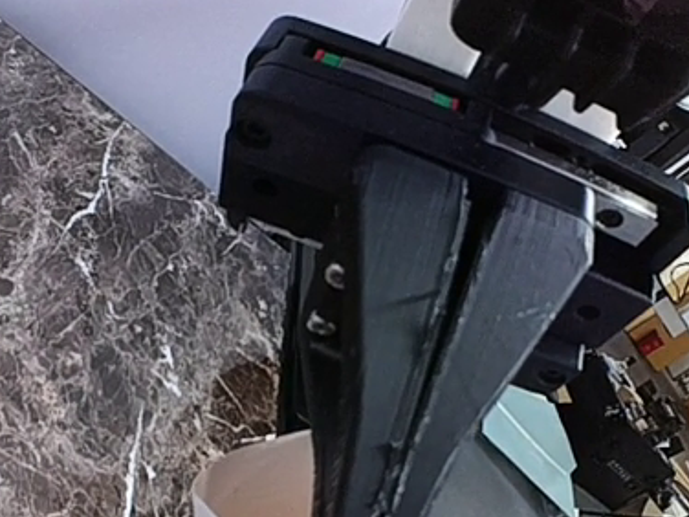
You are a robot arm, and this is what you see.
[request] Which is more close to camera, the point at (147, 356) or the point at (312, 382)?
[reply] The point at (312, 382)
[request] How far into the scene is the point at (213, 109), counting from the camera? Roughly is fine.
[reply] Approximately 678 mm
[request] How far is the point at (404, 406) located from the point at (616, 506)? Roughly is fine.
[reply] Approximately 4272 mm
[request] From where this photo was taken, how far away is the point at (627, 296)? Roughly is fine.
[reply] Approximately 136 mm
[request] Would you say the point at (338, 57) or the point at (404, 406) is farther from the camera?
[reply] The point at (338, 57)
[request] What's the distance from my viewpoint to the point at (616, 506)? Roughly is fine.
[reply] Approximately 3642 mm
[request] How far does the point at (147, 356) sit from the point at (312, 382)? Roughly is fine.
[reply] Approximately 326 mm
